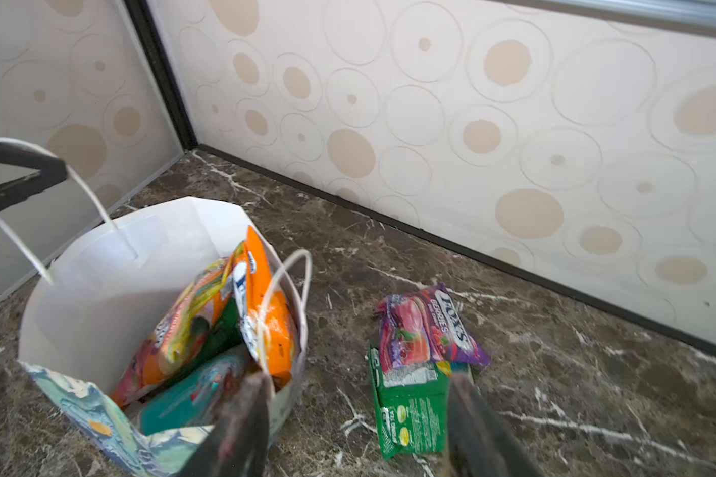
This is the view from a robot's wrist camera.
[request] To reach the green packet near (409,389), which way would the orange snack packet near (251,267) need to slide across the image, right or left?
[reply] right
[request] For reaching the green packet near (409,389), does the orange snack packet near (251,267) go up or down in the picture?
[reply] down
